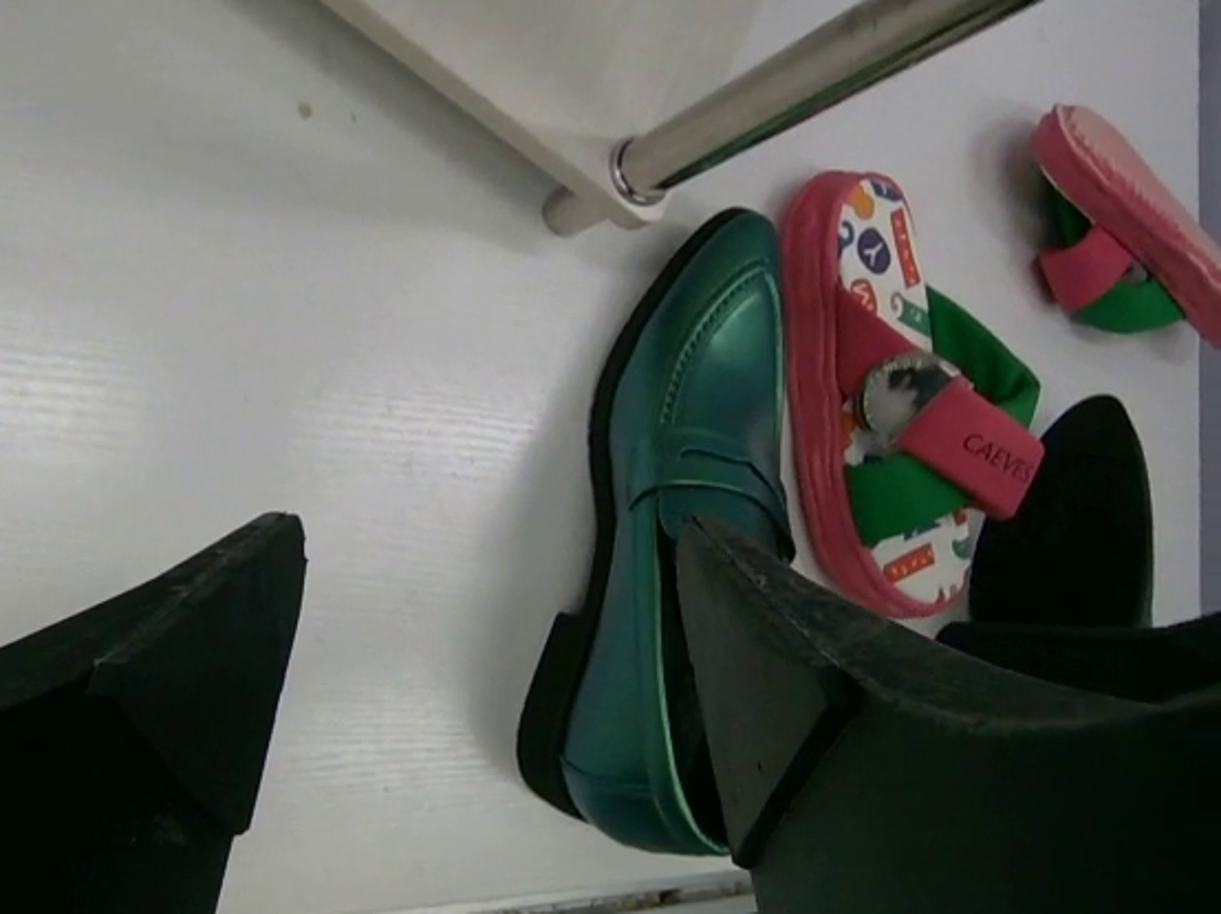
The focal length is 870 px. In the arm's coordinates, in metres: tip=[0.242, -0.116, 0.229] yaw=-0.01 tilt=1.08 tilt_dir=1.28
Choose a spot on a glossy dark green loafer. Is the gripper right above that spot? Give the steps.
Glossy dark green loafer: pixel (684, 421)
Spot straight below the gripper: (249, 534)
Offset right in the picture: about 0.171 m
Offset up in the picture: about 0.048 m
Picture right, in the arm's axes = (cos(yaw), sin(yaw)) = (cos(-0.01), sin(-0.01)) = (1.000, -0.010)
Picture up, in the arm's axes = (-sin(yaw), cos(yaw)) = (0.010, 1.000)
Move = offset right * picture right + offset up * picture up = 0.171 * (1.000, -0.010) + 0.048 * (0.010, 1.000) = (0.171, 0.046) m
Goal = tip + move = (0.242, -0.116) + (0.171, 0.046) = (0.413, -0.070) m
Length of the move = sqrt(0.171^2 + 0.046^2) = 0.177 m
Lined up (within 0.02 m)? 0.177 >= 0.02, so no
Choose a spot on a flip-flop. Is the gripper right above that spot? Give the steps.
Flip-flop: pixel (909, 399)
Spot straight below the gripper: (249, 534)
Offset right in the picture: about 0.304 m
Offset up in the picture: about 0.065 m
Picture right, in the arm's axes = (cos(yaw), sin(yaw)) = (cos(-0.01), sin(-0.01)) = (1.000, -0.010)
Picture up, in the arm's axes = (-sin(yaw), cos(yaw)) = (0.010, 1.000)
Move = offset right * picture right + offset up * picture up = 0.304 * (1.000, -0.010) + 0.065 * (0.010, 1.000) = (0.305, 0.062) m
Goal = tip + move = (0.242, -0.116) + (0.305, 0.062) = (0.547, -0.054) m
Length of the move = sqrt(0.305^2 + 0.062^2) = 0.311 m
Lined up (within 0.02 m)? 0.311 >= 0.02, so no
